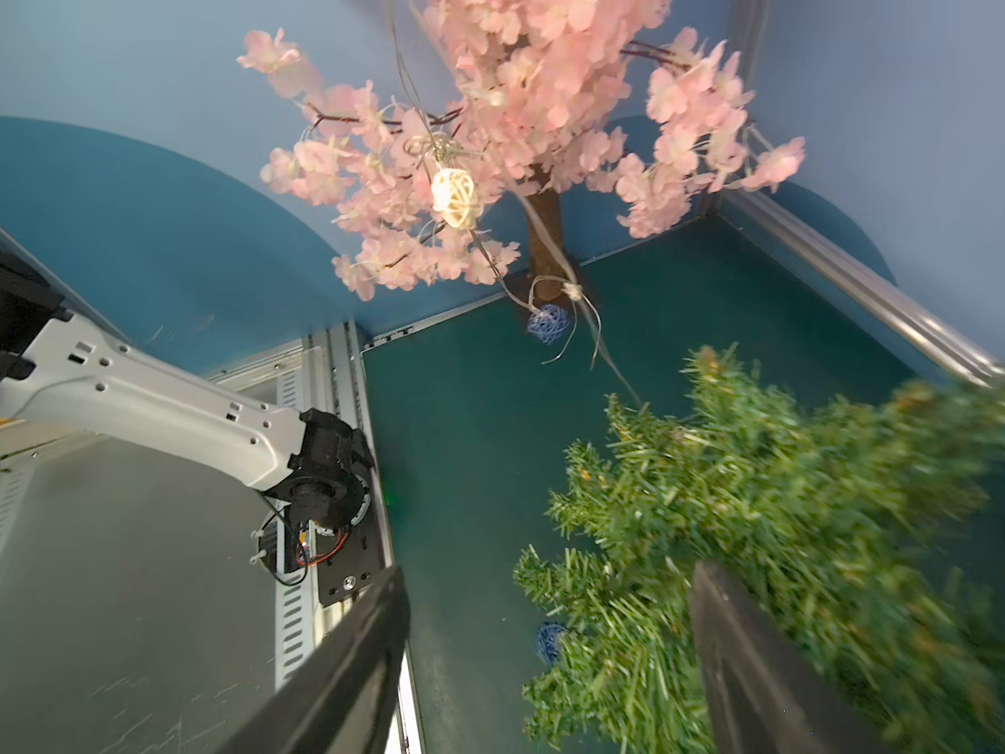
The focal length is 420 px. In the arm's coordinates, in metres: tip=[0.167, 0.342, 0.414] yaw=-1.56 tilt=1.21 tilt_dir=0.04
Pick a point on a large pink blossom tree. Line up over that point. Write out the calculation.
Large pink blossom tree: pixel (411, 171)
Spot straight below the gripper: (572, 732)
Error right in the picture: about -0.122 m
Error up in the picture: about 0.333 m
Picture right, in the arm's axes = (cos(yaw), sin(yaw)) = (cos(-1.56), sin(-1.56)) = (0.011, -1.000)
Picture up, in the arm's axes = (-sin(yaw), cos(yaw)) = (1.000, 0.011)
Move = error right * picture right + error up * picture up = -0.122 * (0.011, -1.000) + 0.333 * (1.000, 0.011) = (0.332, 0.126) m
Target = tip + move = (0.167, 0.342) + (0.332, 0.126) = (0.499, 0.468) m
Length of the move = sqrt(0.332^2 + 0.126^2) = 0.355 m
Already lined up (within 0.02 m)? 0.355 >= 0.02, so no
